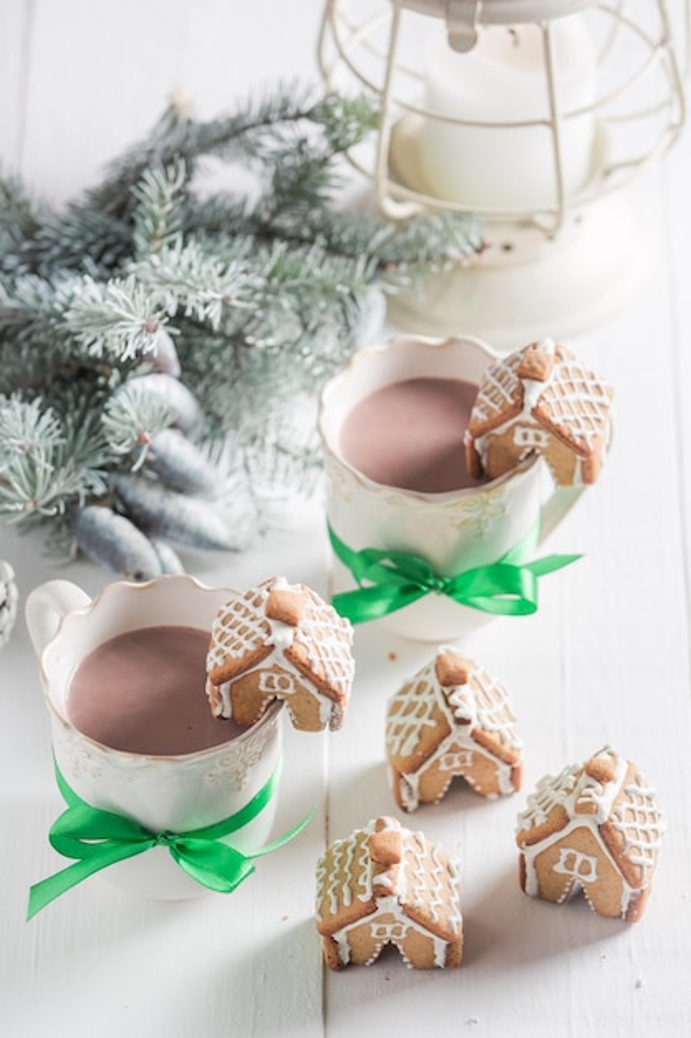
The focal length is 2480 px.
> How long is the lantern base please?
0.114 meters
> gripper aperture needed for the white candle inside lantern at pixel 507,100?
0.082 meters
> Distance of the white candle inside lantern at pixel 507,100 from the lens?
1.042 meters
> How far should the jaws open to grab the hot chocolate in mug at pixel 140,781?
0.081 meters
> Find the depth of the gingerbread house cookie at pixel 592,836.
0.864 meters
